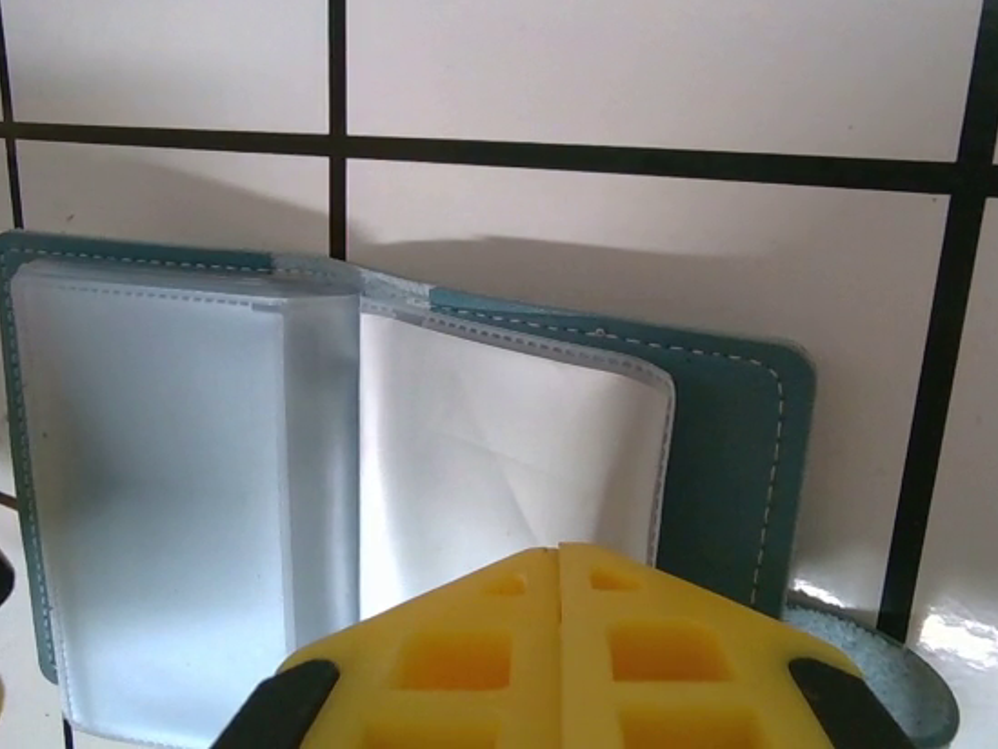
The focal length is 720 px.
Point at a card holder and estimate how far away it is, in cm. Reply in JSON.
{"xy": [400, 477], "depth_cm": 11.6}
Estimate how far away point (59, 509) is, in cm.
13.7
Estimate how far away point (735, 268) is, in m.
0.10
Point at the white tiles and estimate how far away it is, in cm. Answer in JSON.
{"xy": [655, 4], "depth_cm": 10.1}
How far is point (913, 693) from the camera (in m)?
0.10
